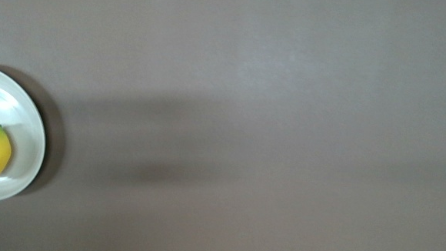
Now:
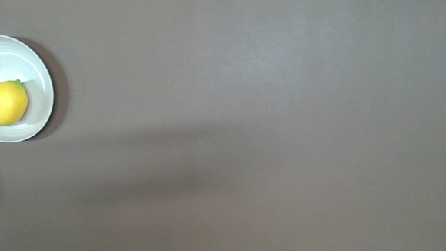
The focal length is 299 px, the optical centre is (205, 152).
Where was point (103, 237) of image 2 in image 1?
out of view
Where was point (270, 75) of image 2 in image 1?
[329, 153]
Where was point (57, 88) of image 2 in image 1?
[50, 139]
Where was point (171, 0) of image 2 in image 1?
[214, 45]
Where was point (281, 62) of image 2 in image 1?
[345, 139]
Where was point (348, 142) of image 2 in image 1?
[412, 241]
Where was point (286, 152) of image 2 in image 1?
[335, 246]
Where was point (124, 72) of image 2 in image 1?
[141, 129]
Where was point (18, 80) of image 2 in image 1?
out of view
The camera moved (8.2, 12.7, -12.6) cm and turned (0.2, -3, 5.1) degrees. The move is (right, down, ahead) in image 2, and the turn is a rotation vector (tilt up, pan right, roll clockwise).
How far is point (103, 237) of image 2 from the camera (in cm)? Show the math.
Same point in image 1: out of view, so can't triangulate
Depth ≈ 63.4 cm
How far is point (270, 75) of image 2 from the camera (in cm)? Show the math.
Same point in image 1: (329, 153)
Lens distortion: small
Corrected for the turn = (329, 153) rotated by (-0.2, 3, -5.1) degrees = (347, 142)
Parallax in x = 347 - 270 = 77 px
Pixels from centre = 347 - 205 = 142 px
Depth = (focal length * move right - pixels from centre * move ahead) / parallax = (299 * 8.2 - 142 * (-12.6)) / 77 = (2451.8 - (-1789.2)) / 77 = 4241 / 77 = 55.1 cm
